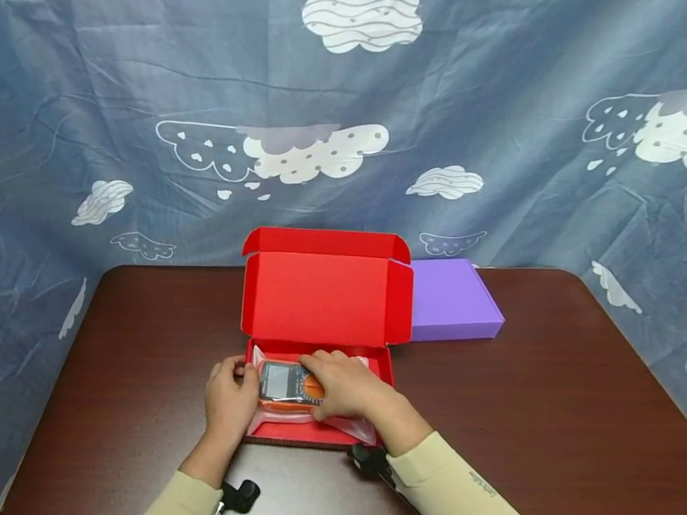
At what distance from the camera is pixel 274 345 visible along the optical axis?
635 mm

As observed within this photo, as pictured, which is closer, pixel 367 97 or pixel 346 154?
pixel 367 97

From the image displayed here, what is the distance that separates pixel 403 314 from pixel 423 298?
0.377 feet

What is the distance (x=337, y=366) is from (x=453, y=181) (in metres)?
0.417

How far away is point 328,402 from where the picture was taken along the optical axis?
518 millimetres

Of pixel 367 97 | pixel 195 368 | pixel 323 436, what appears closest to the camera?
pixel 367 97

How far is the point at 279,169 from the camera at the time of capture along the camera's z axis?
55.0 cm

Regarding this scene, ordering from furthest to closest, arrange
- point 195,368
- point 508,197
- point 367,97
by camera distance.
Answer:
point 508,197, point 195,368, point 367,97

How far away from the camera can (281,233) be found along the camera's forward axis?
0.643 m

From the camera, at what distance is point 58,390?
552mm

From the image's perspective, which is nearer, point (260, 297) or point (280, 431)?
point (280, 431)

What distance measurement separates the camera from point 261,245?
63.8cm

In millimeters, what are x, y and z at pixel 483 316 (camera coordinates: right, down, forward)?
(240, 116, 723)

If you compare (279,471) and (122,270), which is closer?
(279,471)

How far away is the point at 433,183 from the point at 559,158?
19.1cm

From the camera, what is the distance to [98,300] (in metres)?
0.693

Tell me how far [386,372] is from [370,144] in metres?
0.412

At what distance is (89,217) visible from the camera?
55.1 cm

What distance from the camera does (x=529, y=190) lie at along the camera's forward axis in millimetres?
735

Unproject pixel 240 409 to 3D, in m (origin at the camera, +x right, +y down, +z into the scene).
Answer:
(-0.139, 0.232, 0.502)

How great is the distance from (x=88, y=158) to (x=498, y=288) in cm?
84.9

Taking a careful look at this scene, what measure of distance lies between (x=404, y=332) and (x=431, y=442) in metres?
0.206

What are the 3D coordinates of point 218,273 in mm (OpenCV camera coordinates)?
(-280, 41, 824)
